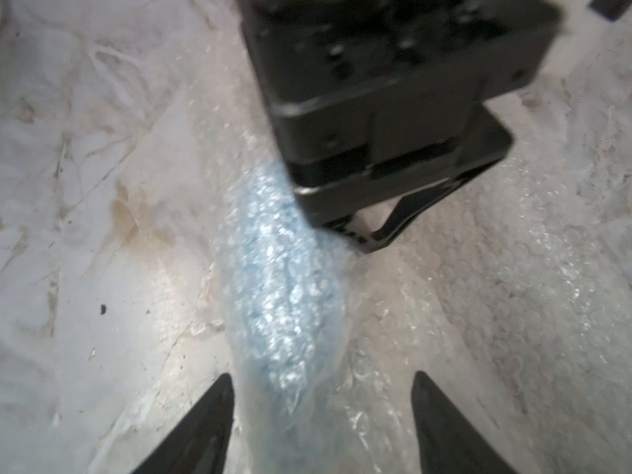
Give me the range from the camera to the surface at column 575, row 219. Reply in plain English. The image puts the surface at column 575, row 219 at a depth of 183mm.
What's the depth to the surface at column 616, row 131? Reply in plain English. The z-distance from the camera to the surface at column 616, row 131 is 206mm.
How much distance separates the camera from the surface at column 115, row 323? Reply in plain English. The surface at column 115, row 323 is at a depth of 155mm.
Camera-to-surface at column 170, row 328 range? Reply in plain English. From the lens, the surface at column 170, row 328 is about 155mm away.
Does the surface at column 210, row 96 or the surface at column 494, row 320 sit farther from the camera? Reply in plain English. Of the surface at column 210, row 96 and the surface at column 494, row 320, the one farther from the camera is the surface at column 210, row 96.
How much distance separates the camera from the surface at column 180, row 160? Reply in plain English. The depth at the surface at column 180, row 160 is 185mm.
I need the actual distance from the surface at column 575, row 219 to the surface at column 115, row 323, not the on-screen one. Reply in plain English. The direct distance between the surface at column 575, row 219 and the surface at column 115, row 323 works out to 306mm.
